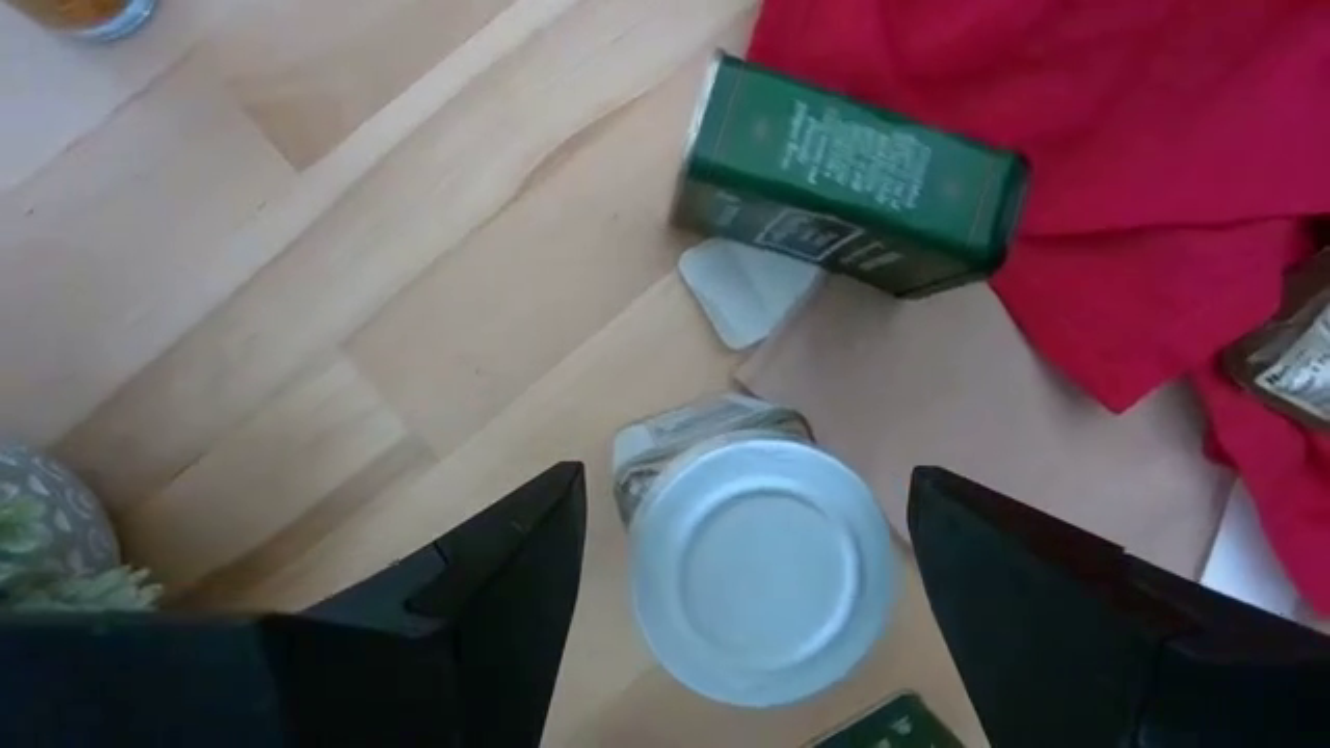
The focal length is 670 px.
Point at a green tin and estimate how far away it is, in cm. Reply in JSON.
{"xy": [853, 177], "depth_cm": 15.9}
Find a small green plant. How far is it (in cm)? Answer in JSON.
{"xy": [42, 545], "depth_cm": 15.9}
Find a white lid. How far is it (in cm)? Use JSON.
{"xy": [759, 562], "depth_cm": 10.6}
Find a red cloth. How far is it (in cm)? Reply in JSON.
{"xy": [1081, 125], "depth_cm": 20.6}
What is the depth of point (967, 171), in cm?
16.1
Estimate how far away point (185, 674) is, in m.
0.036
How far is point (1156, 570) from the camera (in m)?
0.069
